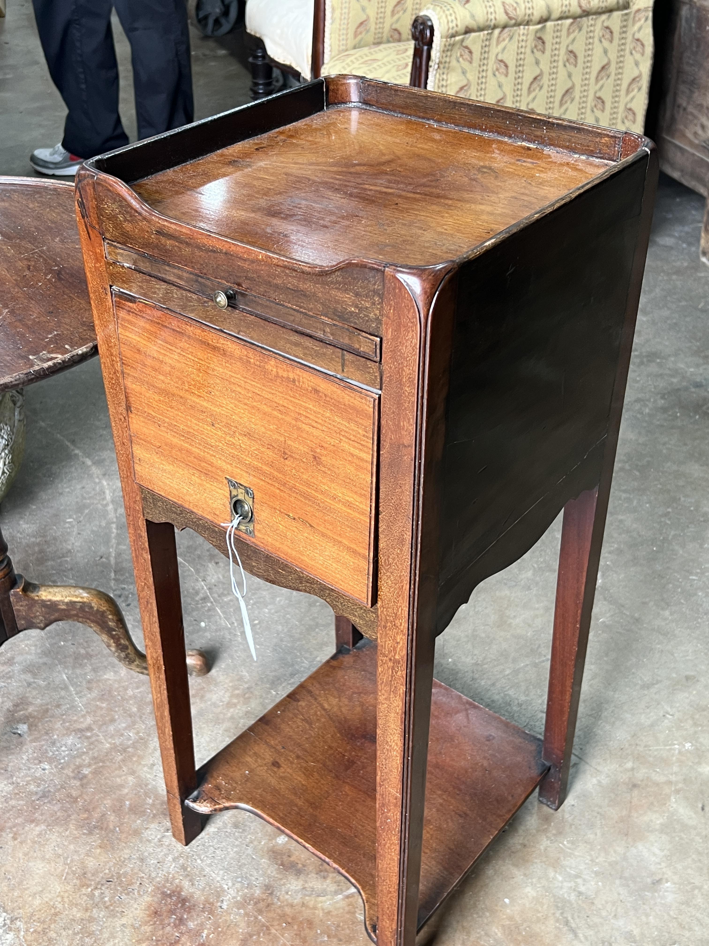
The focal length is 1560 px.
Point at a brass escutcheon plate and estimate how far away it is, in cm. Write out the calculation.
Location: (241, 505)
Opposite edges: (234, 480), (251, 537)
Apparent size = sqrt((251 - 234)**2 + (537 - 480)**2) = 59 px
Actual size ~ 5.5 cm
Depth = focal length * actual size / apparent size = 1560 * 5.5 / 59 = 145.4 cm
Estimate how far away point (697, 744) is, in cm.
194.0
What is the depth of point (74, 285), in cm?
174.0
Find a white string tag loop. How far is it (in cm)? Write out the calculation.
Location: (233, 582)
Opposite edges: (231, 519), (254, 659)
Apparent size = sqrt((254 - 231)**2 + (659 - 519)**2) = 142 px
Actual size ~ 13.1 cm
Depth = focal length * actual size / apparent size = 1560 * 13.1 / 142 = 143.9 cm
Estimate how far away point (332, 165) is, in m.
1.476
